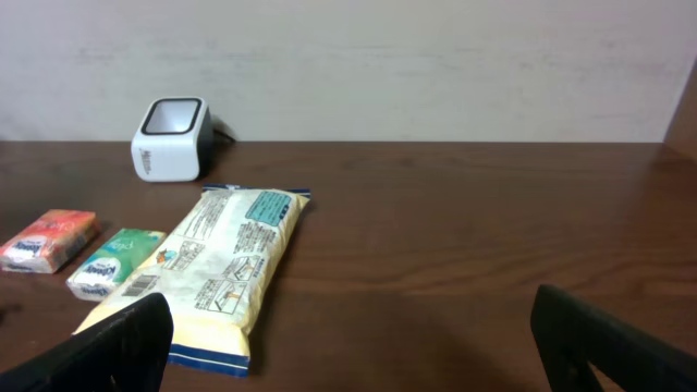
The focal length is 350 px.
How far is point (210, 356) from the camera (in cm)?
23.6
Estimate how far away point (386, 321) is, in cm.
28.8
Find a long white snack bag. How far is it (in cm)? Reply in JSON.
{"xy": [223, 267], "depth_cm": 29.1}
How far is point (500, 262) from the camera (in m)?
0.346
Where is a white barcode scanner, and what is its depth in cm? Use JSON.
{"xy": [170, 138], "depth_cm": 46.6}
